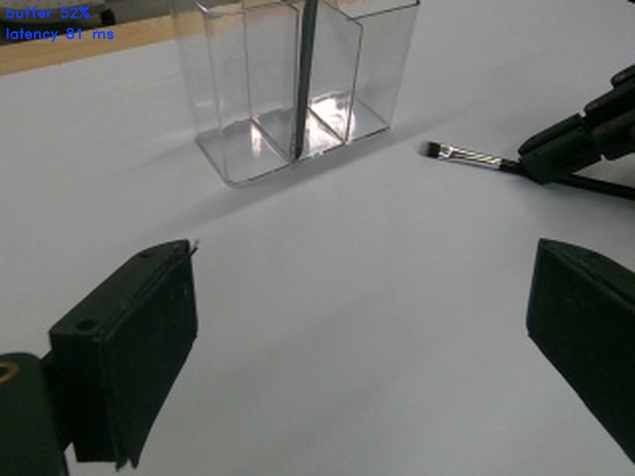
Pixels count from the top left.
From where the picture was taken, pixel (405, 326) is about 8 inches away.
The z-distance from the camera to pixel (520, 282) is 9 inches.
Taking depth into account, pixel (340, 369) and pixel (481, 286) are 3 inches apart.
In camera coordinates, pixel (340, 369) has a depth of 7 inches.
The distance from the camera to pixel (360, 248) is 9 inches.
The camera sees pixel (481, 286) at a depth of 9 inches.
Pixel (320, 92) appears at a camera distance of 10 inches.
